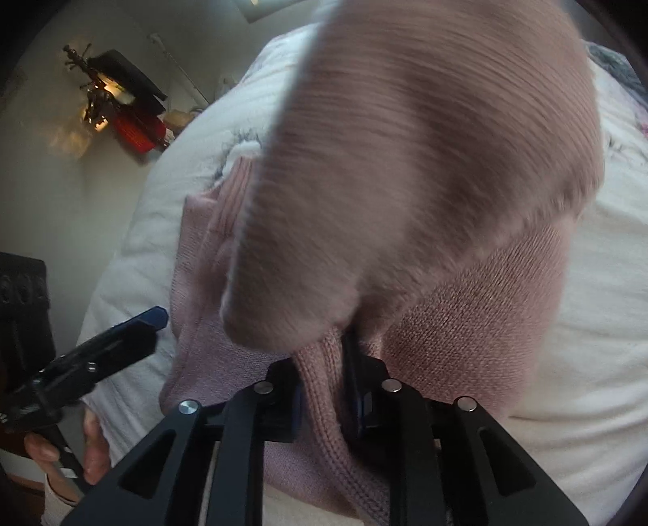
Q: How far does the camera sit from point <316, 394>? Reply in plain English.
A: It's roughly 8.0 centimetres from the lens.
Q: At which pixel can you see the sweater, and how far away, in centimetres?
A: <320, 376>, 8.4 centimetres
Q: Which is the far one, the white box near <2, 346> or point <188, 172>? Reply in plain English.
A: I can't tell, because I don't see any white box.
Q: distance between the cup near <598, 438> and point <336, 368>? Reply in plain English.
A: I can't spot any cup.
Q: depth from camera for point <249, 272>
Reply in plain English.
A: Around 8.8 centimetres.
